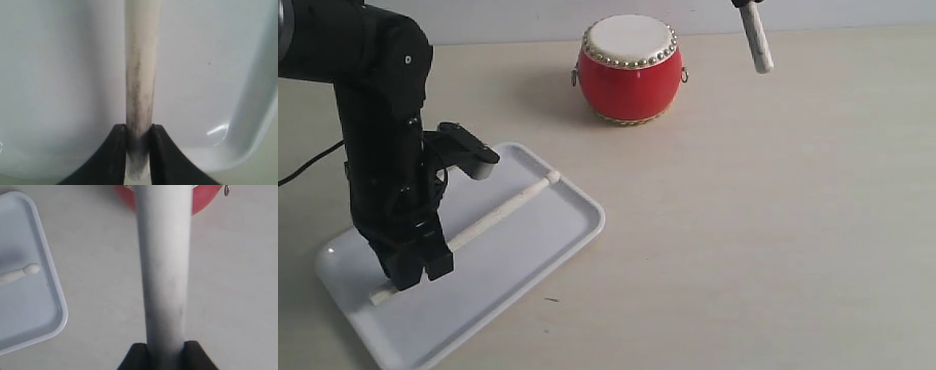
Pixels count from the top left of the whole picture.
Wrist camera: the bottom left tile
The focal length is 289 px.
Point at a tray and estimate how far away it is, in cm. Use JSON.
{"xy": [7, 313], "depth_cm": 37.5}
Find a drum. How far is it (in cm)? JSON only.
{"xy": [208, 198], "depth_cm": 30.8}
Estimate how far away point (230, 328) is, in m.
0.351
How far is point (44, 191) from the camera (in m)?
0.385
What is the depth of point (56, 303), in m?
0.371
